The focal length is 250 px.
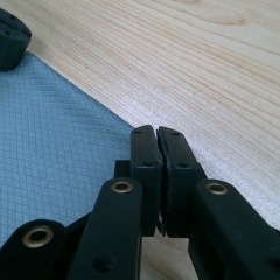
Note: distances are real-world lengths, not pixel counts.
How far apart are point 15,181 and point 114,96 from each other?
0.064m

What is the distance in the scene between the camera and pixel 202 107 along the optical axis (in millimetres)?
127

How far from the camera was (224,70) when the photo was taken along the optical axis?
0.138 metres

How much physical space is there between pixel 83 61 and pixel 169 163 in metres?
0.099

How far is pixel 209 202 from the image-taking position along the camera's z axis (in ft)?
0.203

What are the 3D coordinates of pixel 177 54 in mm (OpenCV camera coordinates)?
(22, -49, 145)

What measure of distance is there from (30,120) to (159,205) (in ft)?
0.283

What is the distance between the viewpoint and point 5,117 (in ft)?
0.426

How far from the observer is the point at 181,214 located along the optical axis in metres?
0.075

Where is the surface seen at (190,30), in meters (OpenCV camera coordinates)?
(0.030, -0.066, 0.153)

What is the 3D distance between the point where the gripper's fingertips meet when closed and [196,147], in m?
0.021

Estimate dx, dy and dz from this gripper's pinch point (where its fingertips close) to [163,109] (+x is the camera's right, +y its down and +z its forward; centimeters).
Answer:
(0.6, -2.4, 1.6)

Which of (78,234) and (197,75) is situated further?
(197,75)

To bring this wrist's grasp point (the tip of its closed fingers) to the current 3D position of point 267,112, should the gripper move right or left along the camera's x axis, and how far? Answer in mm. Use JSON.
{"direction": "right", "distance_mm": 56}

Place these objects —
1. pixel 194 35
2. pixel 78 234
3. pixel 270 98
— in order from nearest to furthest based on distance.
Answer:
pixel 78 234 < pixel 270 98 < pixel 194 35

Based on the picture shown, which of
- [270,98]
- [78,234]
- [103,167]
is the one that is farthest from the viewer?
[270,98]

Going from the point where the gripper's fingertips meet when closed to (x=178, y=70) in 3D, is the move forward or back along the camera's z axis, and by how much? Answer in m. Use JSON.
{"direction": "forward", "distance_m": 0.027}

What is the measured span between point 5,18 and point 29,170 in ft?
0.284

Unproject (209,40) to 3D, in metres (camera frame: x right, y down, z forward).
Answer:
(0.040, -0.058, 0.148)

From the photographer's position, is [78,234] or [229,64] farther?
[229,64]

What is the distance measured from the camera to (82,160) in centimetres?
11.7

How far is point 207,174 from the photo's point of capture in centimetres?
11.1

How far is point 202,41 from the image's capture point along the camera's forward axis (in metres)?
0.148

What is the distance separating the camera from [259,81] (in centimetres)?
13.3

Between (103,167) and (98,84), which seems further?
(98,84)

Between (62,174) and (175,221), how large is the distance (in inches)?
2.38

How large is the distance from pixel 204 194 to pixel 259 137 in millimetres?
68
